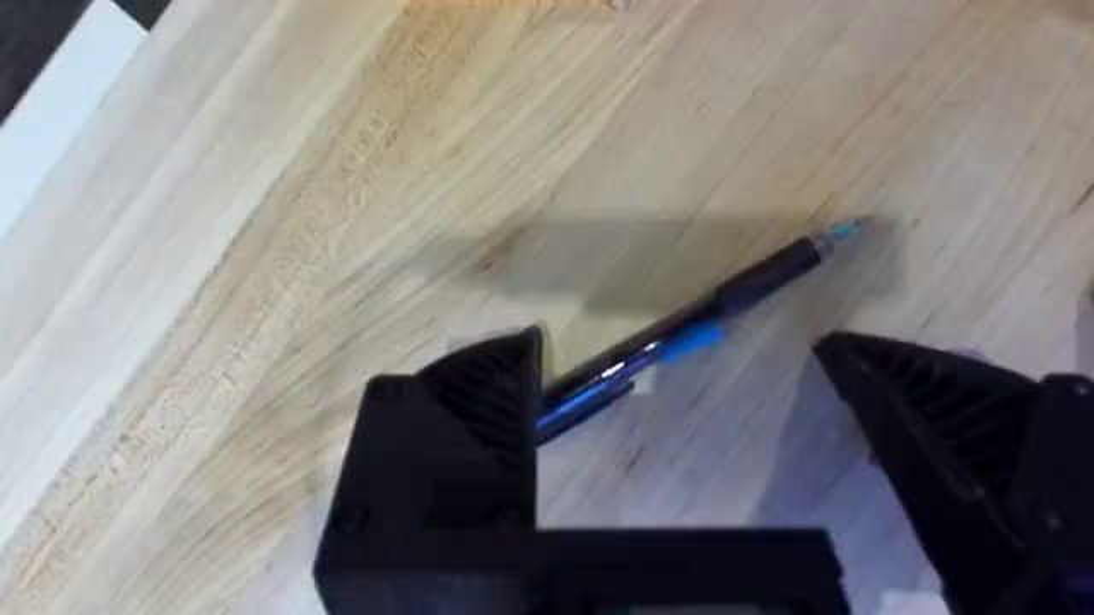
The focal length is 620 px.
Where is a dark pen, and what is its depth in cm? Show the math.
Pixel: (599, 383)
Endpoints: (688, 306), (710, 344)
Apparent size = √((710 − 688)² + (344 − 306)²) = 44 px
Real size ≈ 1.5 cm
Distance from the camera = focal length × real size / apparent size = 620 × 1.5 / 44 = 21.1 cm
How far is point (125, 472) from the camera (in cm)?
24.6
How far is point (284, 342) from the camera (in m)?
0.24
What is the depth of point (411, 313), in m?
0.23
